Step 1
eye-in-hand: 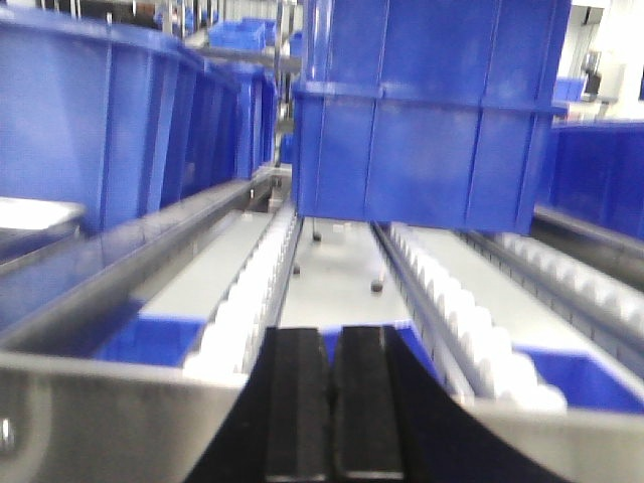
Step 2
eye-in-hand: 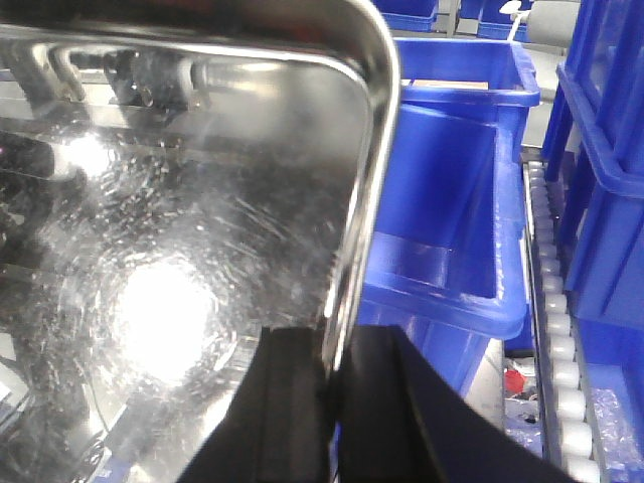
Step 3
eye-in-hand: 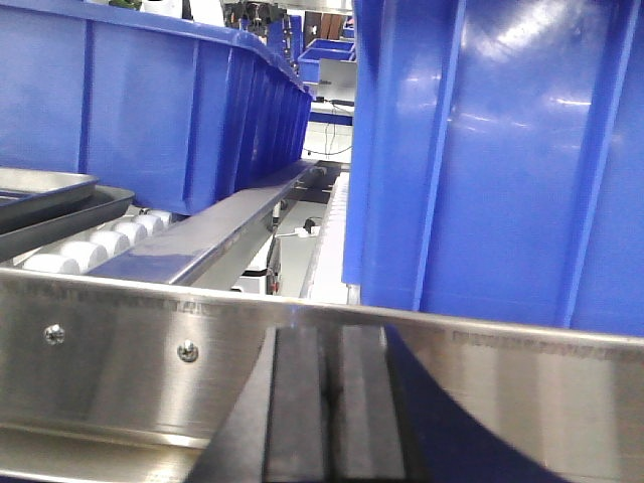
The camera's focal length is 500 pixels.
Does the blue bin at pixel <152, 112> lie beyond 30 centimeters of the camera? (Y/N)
Y.
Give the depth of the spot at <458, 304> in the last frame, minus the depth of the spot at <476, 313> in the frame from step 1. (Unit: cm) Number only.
-12.1
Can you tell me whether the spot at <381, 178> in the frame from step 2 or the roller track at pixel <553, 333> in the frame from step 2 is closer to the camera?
spot at <381, 178> in the frame from step 2
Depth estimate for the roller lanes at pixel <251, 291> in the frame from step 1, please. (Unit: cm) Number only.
34.2
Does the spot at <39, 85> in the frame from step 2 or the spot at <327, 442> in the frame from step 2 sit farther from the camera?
spot at <39, 85> in the frame from step 2
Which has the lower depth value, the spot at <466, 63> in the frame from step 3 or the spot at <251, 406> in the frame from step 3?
spot at <251, 406> in the frame from step 3
